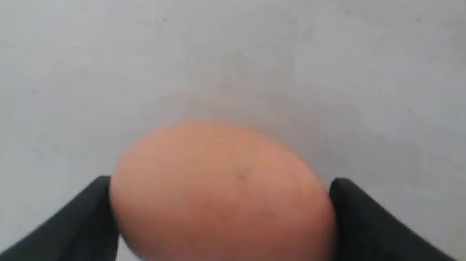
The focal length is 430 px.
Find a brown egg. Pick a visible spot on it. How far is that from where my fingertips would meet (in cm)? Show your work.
Where the fingertips would meet: at (224, 208), depth ≈ 12.0 cm
Brown egg: at (218, 207), depth ≈ 9.2 cm
Ahead = object depth − fingertip depth = 9.2 − 12.0 = -2.8 cm
Right of the fingertips ≈ -0.1 cm
Down from the fingertips ≈ -0.8 cm
Total distance = √(ahead² + right² + down²) = √((-2.8)² + (-0.1)² + (-0.8)²) = 2.9 cm
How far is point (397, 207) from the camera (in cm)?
13.6
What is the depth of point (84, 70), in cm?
14.2
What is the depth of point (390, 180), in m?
0.135
